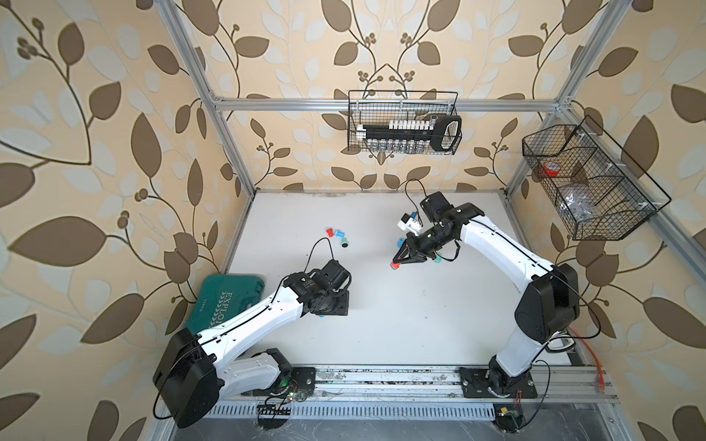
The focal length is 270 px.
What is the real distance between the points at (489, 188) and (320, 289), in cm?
100.6
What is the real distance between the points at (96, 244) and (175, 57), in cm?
56.9
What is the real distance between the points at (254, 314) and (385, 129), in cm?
63.6
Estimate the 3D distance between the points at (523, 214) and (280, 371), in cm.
111.8
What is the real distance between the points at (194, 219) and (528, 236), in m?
1.257
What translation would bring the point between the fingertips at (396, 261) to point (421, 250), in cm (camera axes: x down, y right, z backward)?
-4.1, 6.1, 7.1
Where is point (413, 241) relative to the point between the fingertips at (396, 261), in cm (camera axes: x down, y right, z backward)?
-6.7, 3.7, 7.6
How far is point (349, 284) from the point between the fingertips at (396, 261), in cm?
18.8
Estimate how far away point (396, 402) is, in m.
0.729
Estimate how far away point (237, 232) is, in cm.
114.9
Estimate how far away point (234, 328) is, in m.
0.458
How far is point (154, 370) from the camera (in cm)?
43.7
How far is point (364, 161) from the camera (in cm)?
113.8
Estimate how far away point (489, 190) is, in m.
1.265
